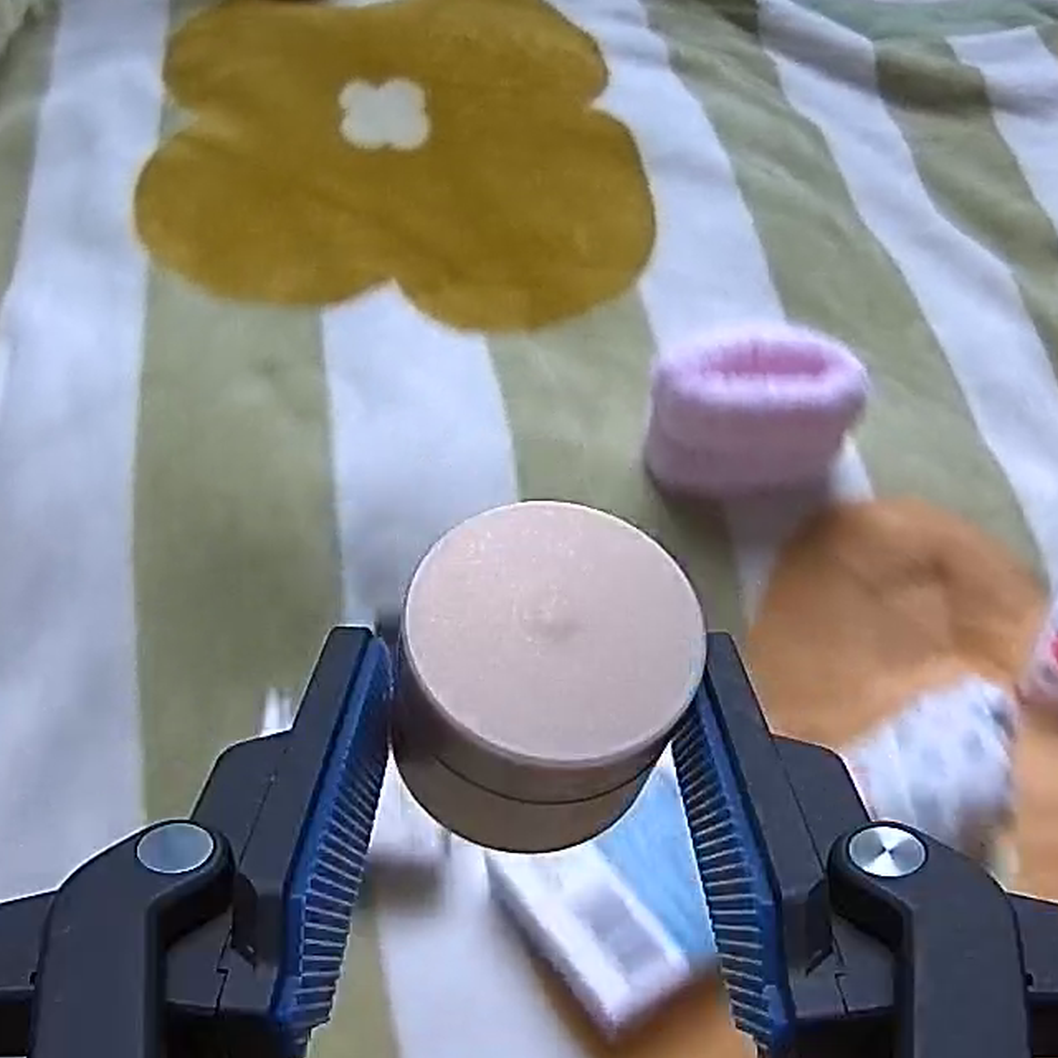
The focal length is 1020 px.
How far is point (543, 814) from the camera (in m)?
0.110
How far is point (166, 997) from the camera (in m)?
0.062
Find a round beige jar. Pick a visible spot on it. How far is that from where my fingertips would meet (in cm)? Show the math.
Where the fingertips would meet: at (516, 732), depth ≈ 13.1 cm
Round beige jar: at (551, 657), depth ≈ 10.8 cm
Forward = object depth - fingertip depth = 10.8 - 13.1 = -2.3 cm
Right of the fingertips ≈ 0.4 cm
Down from the fingertips ≈ -1.4 cm
Total distance = √(forward² + right² + down²) = √((-2.3)² + 0.4² + (-1.4)²) = 2.7 cm
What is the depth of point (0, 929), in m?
0.070
